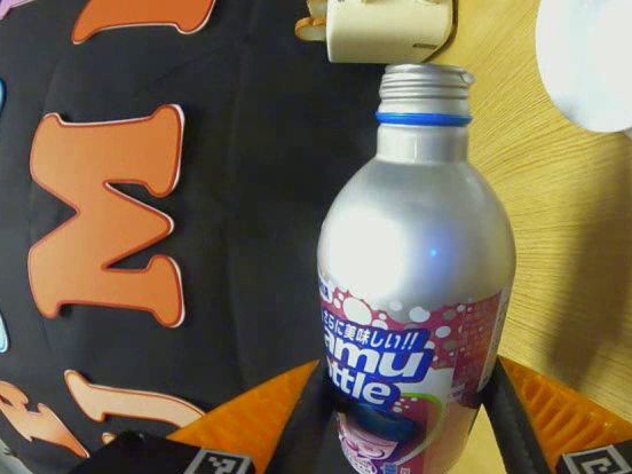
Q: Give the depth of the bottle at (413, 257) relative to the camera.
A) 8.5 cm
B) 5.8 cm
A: A
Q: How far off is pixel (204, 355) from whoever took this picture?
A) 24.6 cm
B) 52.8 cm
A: B
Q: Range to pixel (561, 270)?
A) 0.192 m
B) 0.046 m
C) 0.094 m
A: A
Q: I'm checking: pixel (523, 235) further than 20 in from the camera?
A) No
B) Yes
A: A
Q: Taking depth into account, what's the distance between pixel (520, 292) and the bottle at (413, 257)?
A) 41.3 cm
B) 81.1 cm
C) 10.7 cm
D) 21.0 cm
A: D
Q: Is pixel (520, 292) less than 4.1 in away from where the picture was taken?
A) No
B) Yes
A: A
